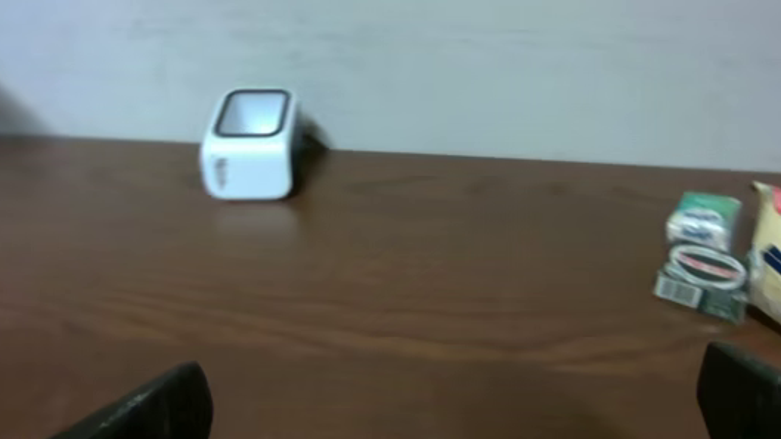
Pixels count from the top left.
To tow the white barcode scanner further from the centre of the photo, which side of it should the rope be tied to, right or left?
A) right
B) left
Answer:
B) left
Counting pixel columns from the left edge, does the white barcode scanner come after the middle column?
A) yes
B) no
Answer:
B) no
